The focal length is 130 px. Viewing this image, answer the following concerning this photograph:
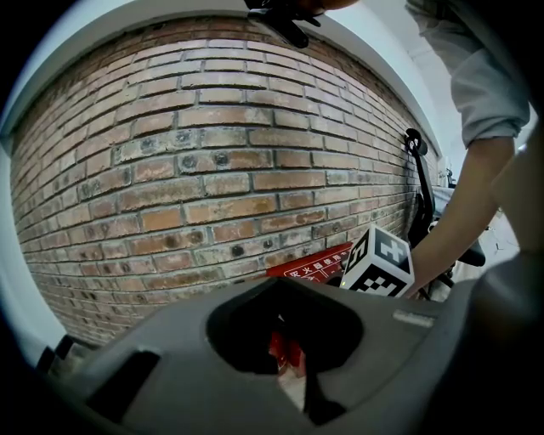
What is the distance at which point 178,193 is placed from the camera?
257 millimetres

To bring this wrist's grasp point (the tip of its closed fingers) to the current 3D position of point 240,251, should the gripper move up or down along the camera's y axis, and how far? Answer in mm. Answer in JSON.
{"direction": "down", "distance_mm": 48}

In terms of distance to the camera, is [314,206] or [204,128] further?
[314,206]

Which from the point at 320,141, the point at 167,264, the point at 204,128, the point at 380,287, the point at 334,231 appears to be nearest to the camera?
the point at 380,287

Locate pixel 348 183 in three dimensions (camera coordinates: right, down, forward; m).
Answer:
(0.276, -0.121, 0.434)

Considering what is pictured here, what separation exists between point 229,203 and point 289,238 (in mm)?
203

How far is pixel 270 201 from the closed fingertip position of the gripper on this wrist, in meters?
0.249

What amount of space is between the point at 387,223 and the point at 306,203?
631 millimetres

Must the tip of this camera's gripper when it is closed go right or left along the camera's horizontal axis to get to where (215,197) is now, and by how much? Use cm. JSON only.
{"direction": "left", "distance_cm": 14.9}

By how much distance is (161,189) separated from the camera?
24.0 cm

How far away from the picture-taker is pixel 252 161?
30.5 centimetres

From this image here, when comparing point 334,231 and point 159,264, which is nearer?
point 159,264

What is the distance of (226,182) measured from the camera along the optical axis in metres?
0.293

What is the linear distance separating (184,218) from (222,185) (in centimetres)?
12.2

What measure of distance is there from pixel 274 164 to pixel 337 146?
9.98 inches

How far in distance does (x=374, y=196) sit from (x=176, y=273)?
820 mm

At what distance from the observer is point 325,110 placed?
1.134 ft

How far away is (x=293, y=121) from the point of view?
32.0 centimetres

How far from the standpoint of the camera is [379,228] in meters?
0.142

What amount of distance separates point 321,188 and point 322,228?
0.140m

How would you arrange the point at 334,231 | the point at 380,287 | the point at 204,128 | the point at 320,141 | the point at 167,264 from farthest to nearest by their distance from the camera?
the point at 334,231 → the point at 320,141 → the point at 167,264 → the point at 204,128 → the point at 380,287

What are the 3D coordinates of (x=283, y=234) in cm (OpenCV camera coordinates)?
(2.8, 5.8, 37.6)

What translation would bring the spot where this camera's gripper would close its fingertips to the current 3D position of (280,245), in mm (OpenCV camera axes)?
(12, 37, 269)

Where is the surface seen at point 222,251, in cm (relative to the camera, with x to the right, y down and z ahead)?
(-13.8, 9.8, 32.0)

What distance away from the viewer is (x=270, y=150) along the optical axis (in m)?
0.316

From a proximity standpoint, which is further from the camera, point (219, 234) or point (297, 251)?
point (297, 251)

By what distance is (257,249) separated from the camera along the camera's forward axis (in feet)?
1.167
